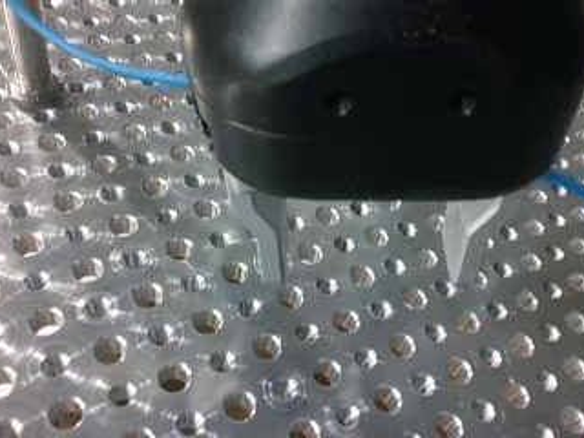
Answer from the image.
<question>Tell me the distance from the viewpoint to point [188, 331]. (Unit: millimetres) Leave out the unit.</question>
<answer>169</answer>
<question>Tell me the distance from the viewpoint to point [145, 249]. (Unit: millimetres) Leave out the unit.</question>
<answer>185</answer>
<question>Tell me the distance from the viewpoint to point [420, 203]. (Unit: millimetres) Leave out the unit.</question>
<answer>222</answer>
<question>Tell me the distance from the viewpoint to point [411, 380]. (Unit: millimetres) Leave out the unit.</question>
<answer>172</answer>
